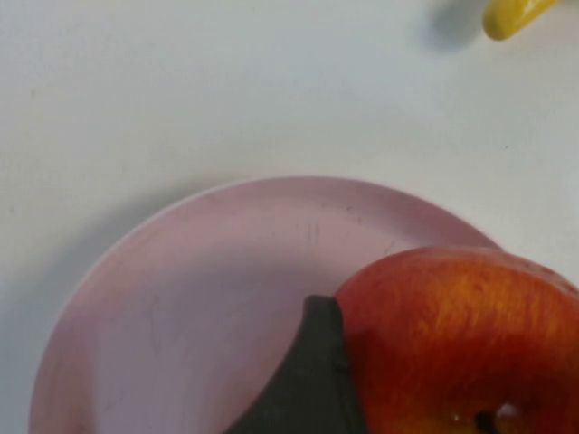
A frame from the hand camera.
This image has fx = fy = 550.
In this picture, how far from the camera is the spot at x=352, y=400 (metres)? 0.073
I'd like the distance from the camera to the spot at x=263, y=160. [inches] 7.6
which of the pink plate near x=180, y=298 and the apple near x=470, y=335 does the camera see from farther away pink plate
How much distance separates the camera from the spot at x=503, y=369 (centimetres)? 10.0
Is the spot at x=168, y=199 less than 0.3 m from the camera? Yep.
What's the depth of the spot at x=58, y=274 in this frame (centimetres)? 20.2
